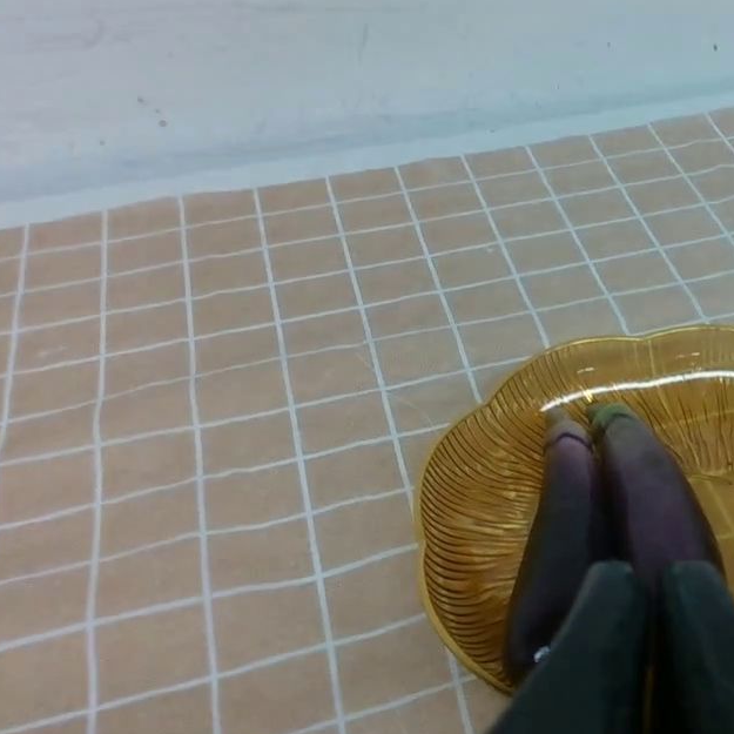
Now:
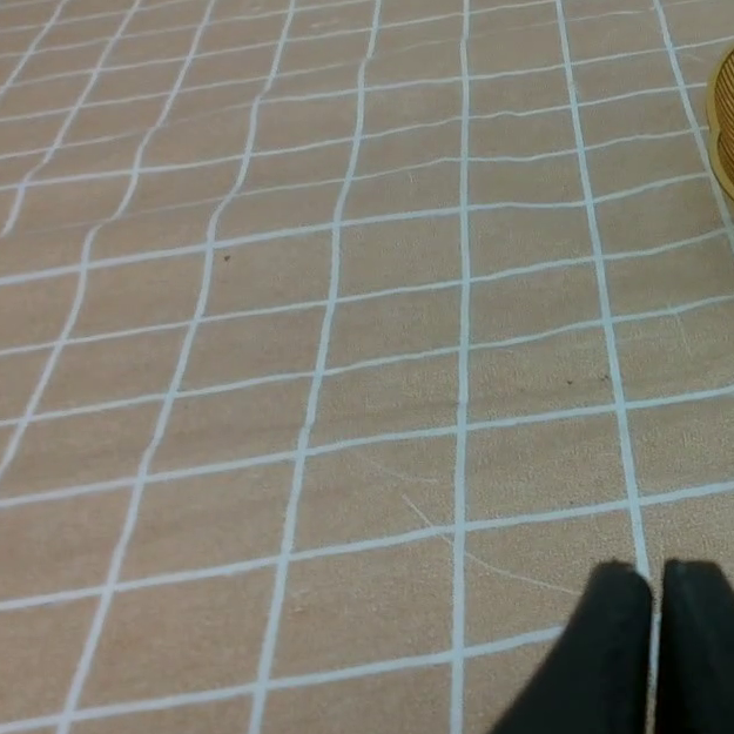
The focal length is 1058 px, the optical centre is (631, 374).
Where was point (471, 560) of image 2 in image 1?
out of view
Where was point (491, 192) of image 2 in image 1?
[229, 573]
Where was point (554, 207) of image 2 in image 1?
[287, 587]
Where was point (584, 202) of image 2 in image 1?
[314, 578]
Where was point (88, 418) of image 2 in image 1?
out of view
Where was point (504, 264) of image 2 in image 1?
[247, 657]
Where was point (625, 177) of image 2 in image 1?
[346, 549]
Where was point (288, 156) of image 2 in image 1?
[32, 533]
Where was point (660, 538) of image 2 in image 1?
out of view
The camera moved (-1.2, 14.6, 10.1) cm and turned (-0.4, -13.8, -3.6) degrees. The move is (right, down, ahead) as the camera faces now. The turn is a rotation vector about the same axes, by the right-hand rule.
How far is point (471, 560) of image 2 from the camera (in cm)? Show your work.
Match in image 1: out of view, so can't triangulate
Depth ~ 27.4 cm
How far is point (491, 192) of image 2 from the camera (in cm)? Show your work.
Match in image 1: (229, 573)
Lens distortion: small
Without the rotation = (229, 573) rotated by (0.4, 13.8, 3.6) degrees = (491, 537)
Shift in y = 537 - 192 = 345 px
Pixels from centre = 537 - 374 = 163 px
Depth = (focal length * move down - pixels from centre * move ahead) / shift = (1058 * 14.6 - 163 * 10.1) / 345 = (15446.8 - 1646.3) / 345 = 13800.5 / 345 = 40.0 cm
